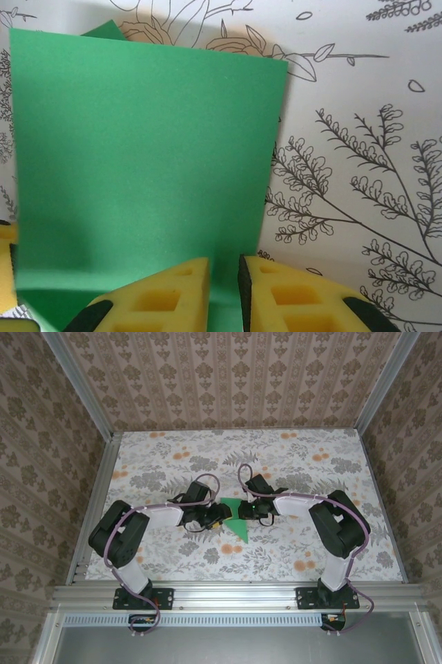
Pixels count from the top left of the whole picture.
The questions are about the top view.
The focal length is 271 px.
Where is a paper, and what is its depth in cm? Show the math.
Location: (138, 152)
Endpoints: (18, 177), (264, 203)
Apparent span = sqrt((264 - 18)^2 + (203 - 177)^2) = 247 px
Actual span ≈ 9.0 cm
Depth = focal length * actual span / apparent span = 271 * 9.0 / 247 = 9.9 cm
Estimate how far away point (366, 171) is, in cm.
7.6
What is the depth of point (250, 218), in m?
0.09
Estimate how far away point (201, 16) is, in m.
0.09
